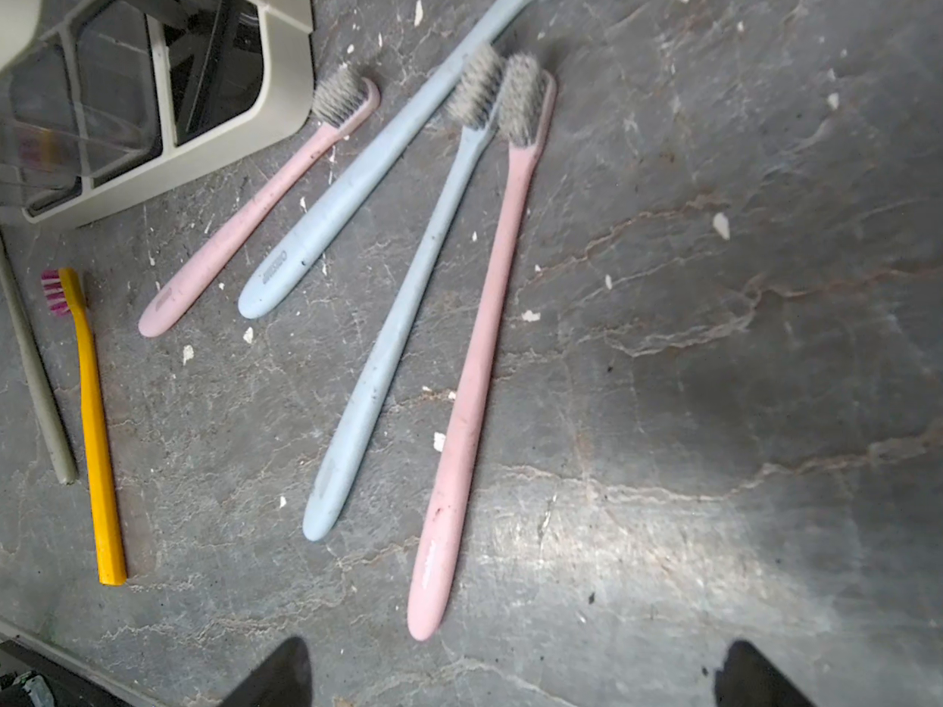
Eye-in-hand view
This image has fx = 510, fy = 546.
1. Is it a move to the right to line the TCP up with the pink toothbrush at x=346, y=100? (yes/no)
no
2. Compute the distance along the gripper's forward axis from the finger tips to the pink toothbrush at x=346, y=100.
5.1 inches
